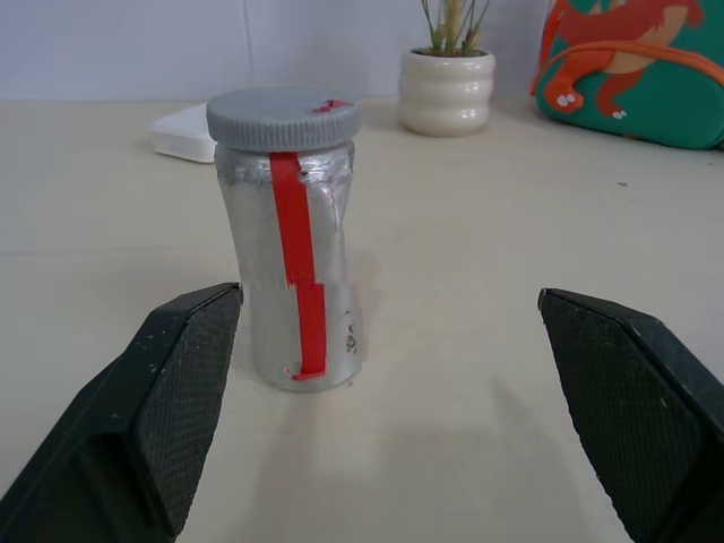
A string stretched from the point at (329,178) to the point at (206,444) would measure 8 centimeters.
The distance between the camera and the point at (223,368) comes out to 9 centimeters.
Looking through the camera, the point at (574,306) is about 9 centimeters away.
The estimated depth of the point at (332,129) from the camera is 13 centimeters.
